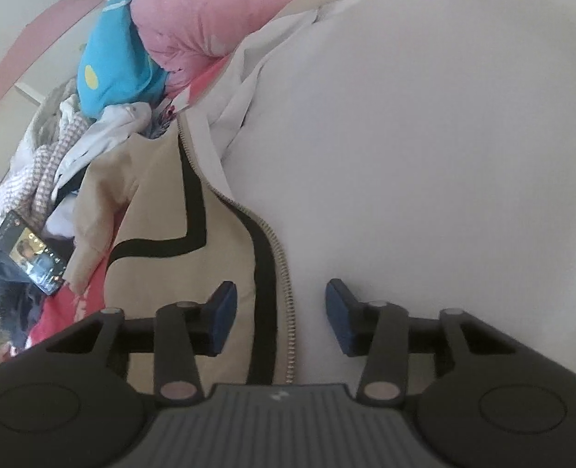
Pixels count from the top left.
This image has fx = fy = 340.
Along the viewing direction, how far away is point (504, 82)? Report lengths in cm. Tell me briefly.
=> Its depth is about 14.9 centimeters.
How far into the scene is point (323, 36), counting from the camera? Report lengths in cm. Tell me briefly.
=> Its depth is about 32.6 centimeters.
How far does point (429, 175) lie from the point of view of this shot? Report lengths in cm. Tell me briefly.
=> 16.0 centimeters or so.
Please report the distance between the lens and point (534, 268). Report lengths in cm. Tell me briefly.
=> 10.4 centimeters from the camera.
Camera-to-point (345, 255) range? Report lengths in cm. Tell me briefly.
=> That's 16.6 centimeters.
How far away from the viewer does point (167, 61) sit? Report lengths in cm. Tell me briefly.
=> Depth: 58.9 centimeters.
If I'm looking through this camera, how far away is point (115, 158)? Report lengths in cm. Tell me briefly.
=> Estimated at 41.5 centimeters.
distance from point (115, 158) to point (504, 82)? Report lengths in cm. Tell me briefly.
=> Roughly 44.1 centimeters.
